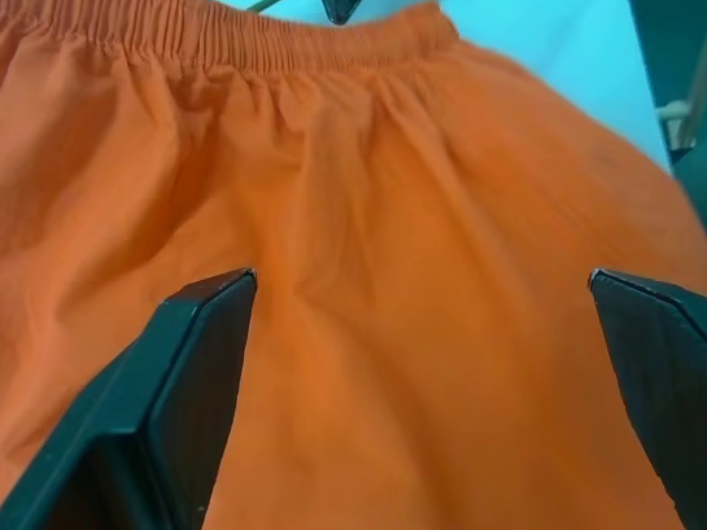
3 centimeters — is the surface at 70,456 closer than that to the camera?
nope

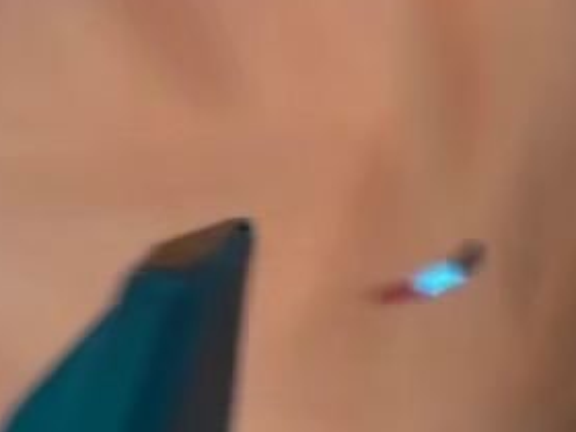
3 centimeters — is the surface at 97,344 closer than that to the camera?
nope

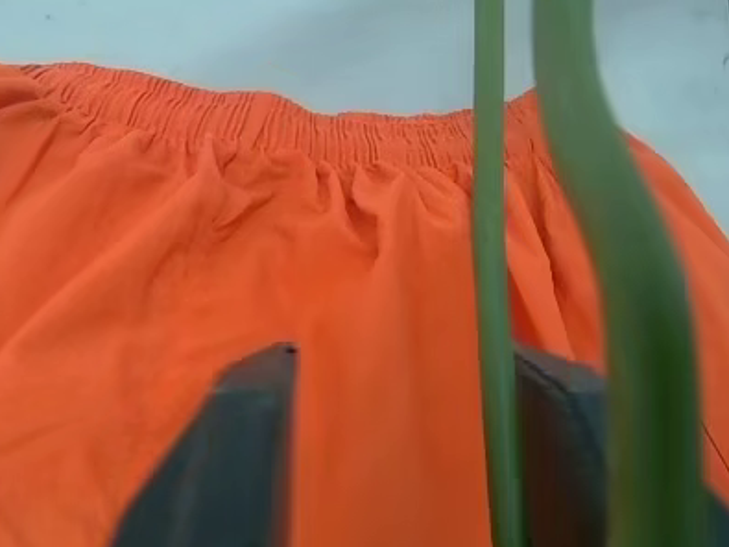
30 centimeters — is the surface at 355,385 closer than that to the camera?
yep

